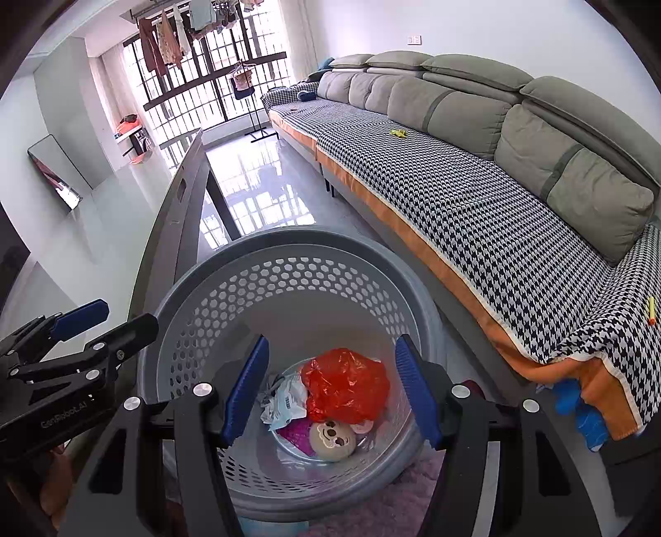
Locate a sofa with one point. (475, 198)
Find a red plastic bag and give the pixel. (345, 390)
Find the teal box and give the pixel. No teal box in this image
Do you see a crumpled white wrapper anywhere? Yes
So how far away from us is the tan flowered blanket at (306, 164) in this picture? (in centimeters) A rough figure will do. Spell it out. Can't see any tan flowered blanket
